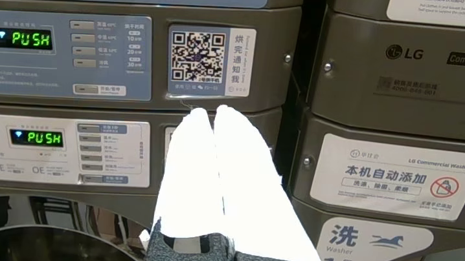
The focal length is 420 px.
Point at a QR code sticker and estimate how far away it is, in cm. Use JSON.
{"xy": [197, 48], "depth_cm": 48.9}
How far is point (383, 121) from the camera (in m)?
0.50
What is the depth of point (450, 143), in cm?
50.2
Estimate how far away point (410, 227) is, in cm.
57.2
